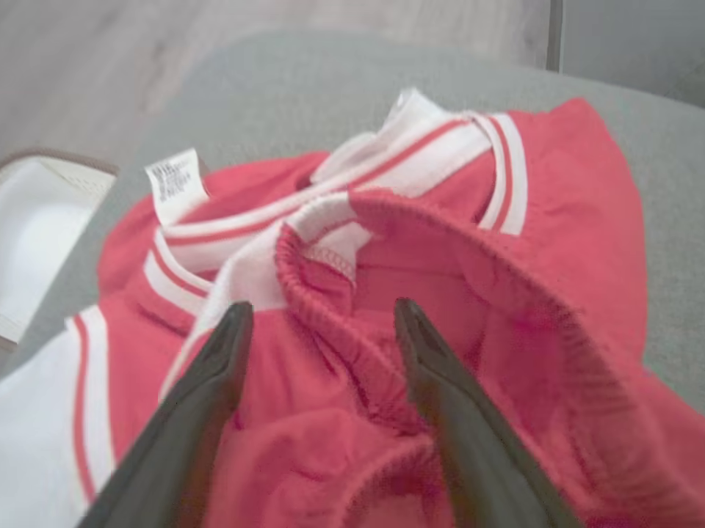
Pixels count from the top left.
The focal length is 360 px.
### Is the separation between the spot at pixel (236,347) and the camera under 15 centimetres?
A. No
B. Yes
B.

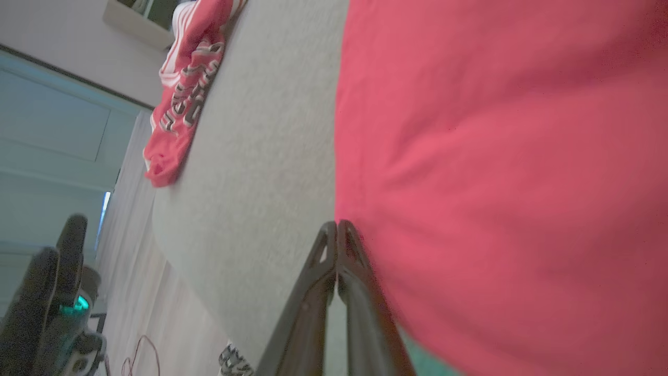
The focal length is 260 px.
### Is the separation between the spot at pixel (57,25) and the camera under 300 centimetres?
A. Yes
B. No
A.

